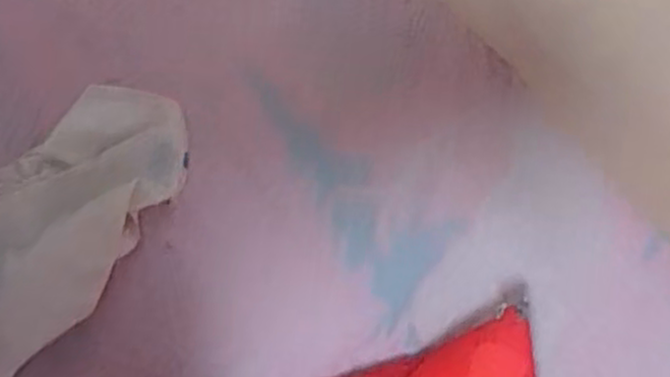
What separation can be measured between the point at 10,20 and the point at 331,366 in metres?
0.437

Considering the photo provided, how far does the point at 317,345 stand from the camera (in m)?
0.634

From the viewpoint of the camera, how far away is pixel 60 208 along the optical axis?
0.638m

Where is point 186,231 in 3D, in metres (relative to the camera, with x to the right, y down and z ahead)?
(-0.127, 0.035, 0.662)

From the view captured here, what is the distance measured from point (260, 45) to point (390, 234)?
0.214 m

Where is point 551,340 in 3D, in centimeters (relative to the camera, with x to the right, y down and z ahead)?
(17.5, 12.0, 62.6)

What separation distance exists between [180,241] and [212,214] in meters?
0.035

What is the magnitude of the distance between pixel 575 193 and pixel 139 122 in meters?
0.378

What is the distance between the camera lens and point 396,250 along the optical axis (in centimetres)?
65.0

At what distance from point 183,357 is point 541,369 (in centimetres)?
28.6

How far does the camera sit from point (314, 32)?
69.9 cm

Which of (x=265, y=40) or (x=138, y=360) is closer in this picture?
(x=138, y=360)

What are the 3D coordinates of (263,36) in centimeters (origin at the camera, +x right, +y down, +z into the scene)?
(-6.8, -14.3, 70.3)

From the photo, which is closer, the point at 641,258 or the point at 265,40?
the point at 641,258

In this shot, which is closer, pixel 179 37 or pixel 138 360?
pixel 138 360

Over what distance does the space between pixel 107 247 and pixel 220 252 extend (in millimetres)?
92

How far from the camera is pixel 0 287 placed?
621mm

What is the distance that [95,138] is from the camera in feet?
2.176

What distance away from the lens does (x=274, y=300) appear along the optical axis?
0.649 m

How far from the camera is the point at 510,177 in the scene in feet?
2.101

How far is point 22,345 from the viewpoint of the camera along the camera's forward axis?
0.613 meters
